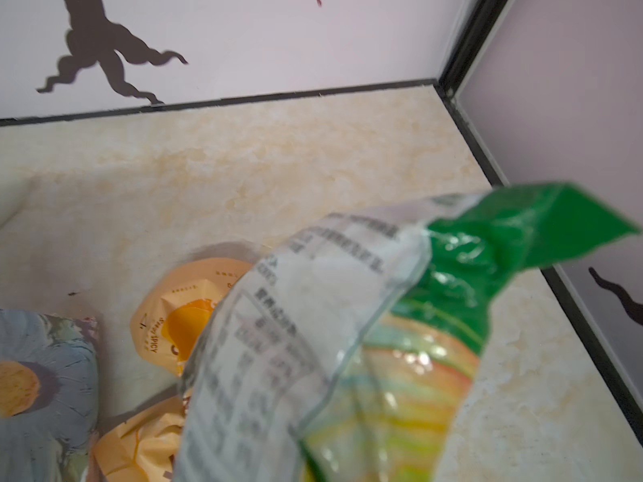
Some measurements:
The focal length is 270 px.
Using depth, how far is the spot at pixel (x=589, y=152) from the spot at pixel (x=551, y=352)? Close to 22.9cm.
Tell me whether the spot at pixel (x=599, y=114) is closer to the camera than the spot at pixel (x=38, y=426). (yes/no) No
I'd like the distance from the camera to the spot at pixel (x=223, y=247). Somewhere near 33.6cm.
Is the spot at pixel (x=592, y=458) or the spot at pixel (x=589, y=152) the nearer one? The spot at pixel (x=592, y=458) sits closer.
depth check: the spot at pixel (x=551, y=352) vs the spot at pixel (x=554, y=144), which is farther the spot at pixel (x=554, y=144)
